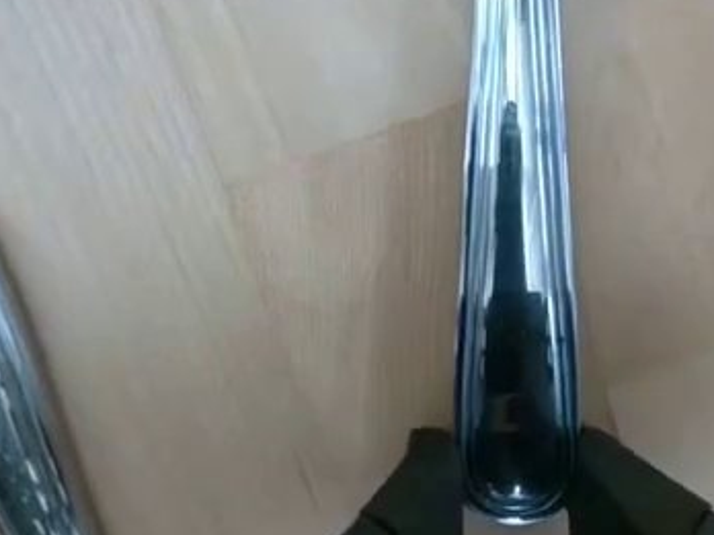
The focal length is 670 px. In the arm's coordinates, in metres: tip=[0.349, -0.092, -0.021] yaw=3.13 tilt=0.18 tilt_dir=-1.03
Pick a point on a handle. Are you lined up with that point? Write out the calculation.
Handle: pixel (511, 468)
Spot straight below the gripper: (514, 463)
Error right in the image ≈ -0.001 m
Error up in the image ≈ 0.006 m
Image right, in the arm's axes = (cos(yaw), sin(yaw)) = (cos(3.13), sin(3.13)) = (-1.000, 0.012)
Image up, in the arm's axes = (-sin(yaw), cos(yaw)) = (-0.012, -1.000)
Move = error right × image right + error up × image up = -0.001 × (-1.000, 0.012) + 0.006 × (-0.012, -1.000) = (0.001, -0.006) m
Goal = tip + move = (0.349, -0.092) + (0.001, -0.006) = (0.350, -0.098) m
Length of the move = √(0.001² + (-0.006)²) = 0.006 m
Lined up (within 0.02 m)? 0.006 < 0.02, so yes
